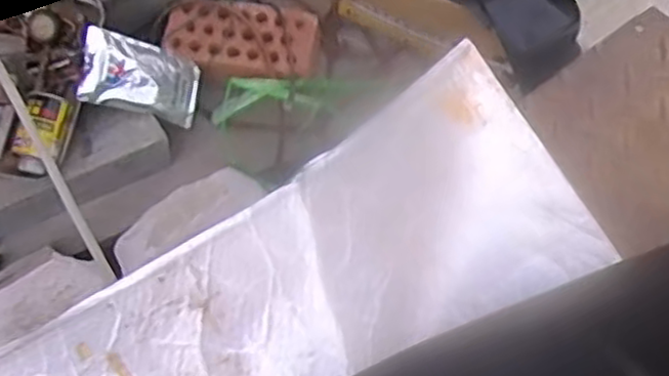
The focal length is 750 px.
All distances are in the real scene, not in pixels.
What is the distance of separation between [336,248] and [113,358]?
0.21 metres

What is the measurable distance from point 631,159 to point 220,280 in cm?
38.1

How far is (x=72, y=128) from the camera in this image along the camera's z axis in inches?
41.23

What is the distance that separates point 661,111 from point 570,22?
34.1 cm

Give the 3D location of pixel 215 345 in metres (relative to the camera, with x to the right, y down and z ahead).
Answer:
(-0.101, 0.133, 0.634)

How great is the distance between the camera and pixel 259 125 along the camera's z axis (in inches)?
47.52

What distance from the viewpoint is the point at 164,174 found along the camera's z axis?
1.16 metres

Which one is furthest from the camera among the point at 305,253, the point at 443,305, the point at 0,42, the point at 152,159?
the point at 152,159

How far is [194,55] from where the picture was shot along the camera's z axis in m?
1.15

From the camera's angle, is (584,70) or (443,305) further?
(584,70)

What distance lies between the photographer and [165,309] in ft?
2.15

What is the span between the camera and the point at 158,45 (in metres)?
1.14

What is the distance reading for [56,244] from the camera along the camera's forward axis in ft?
3.62

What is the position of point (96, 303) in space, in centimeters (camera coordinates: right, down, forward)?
(-21.2, 10.3, 66.6)

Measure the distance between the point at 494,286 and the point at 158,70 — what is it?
67.1cm

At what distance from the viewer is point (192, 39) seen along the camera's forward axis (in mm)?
1152

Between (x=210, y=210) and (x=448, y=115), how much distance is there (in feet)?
1.65

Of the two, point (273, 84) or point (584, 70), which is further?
point (273, 84)

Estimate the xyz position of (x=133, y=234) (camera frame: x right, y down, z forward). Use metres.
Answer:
(-0.303, 0.070, 1.130)

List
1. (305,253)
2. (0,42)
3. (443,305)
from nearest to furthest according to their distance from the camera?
(443,305) < (305,253) < (0,42)

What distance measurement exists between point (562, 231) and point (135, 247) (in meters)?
0.68

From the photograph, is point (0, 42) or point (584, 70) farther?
point (0, 42)

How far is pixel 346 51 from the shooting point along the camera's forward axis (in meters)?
1.23
